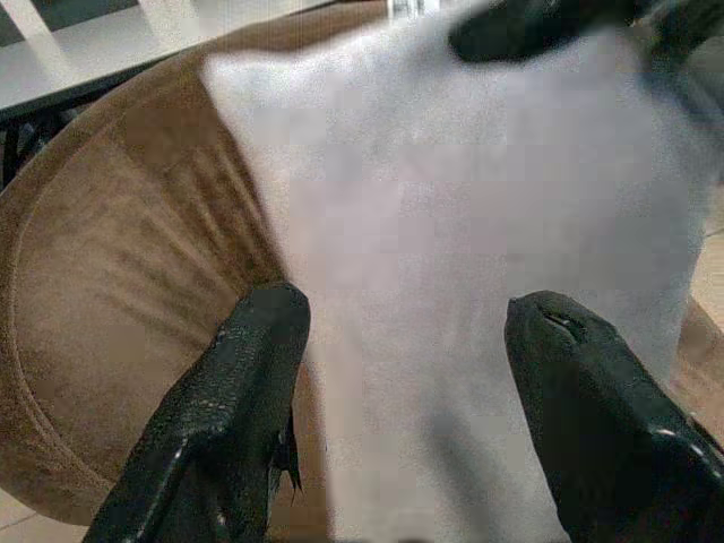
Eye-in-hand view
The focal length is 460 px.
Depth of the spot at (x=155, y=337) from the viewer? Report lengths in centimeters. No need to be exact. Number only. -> 55
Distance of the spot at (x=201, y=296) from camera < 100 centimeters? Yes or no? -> Yes.
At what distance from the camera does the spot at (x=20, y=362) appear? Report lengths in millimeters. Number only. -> 444
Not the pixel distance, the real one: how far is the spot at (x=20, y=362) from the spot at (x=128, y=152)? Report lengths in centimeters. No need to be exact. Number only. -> 27
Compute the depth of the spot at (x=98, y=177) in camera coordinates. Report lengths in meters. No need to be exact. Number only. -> 0.55
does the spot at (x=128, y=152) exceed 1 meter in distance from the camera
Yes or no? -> No.
